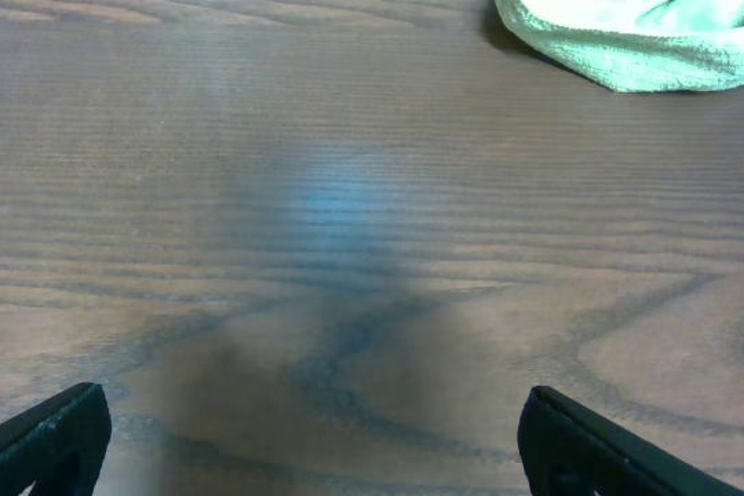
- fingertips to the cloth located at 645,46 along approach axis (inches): 9.4
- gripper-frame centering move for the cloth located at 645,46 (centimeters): right 21.2, up 6.4
